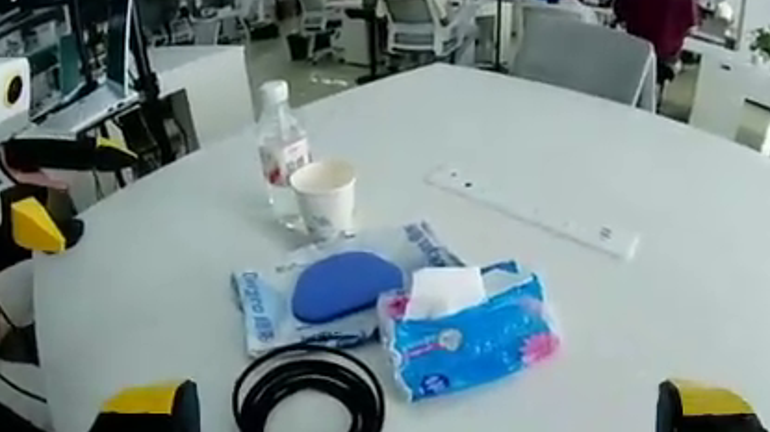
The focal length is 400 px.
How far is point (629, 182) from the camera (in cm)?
55.9
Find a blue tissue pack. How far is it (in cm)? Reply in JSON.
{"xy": [474, 345], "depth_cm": 29.5}
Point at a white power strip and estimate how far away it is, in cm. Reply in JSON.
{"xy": [598, 234], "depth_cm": 45.5}
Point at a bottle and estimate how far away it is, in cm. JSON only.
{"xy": [284, 151], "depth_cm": 42.1}
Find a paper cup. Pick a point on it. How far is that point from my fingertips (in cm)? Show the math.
Where the fingertips would meet: pixel (450, 374), depth ≈ 12.8 cm
Paper cup: pixel (331, 210), depth ≈ 40.8 cm
Ahead = object depth - fingertip depth = 40.8 - 12.8 = 28.0 cm
Right of the fingertips ≈ -10.2 cm
Down from the fingertips ≈ -5.9 cm
Total distance = √(ahead² + right² + down²) = √(28.0² + (-10.2)² + (-5.9)²) = 30.4 cm
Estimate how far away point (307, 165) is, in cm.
43.9
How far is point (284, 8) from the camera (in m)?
5.13
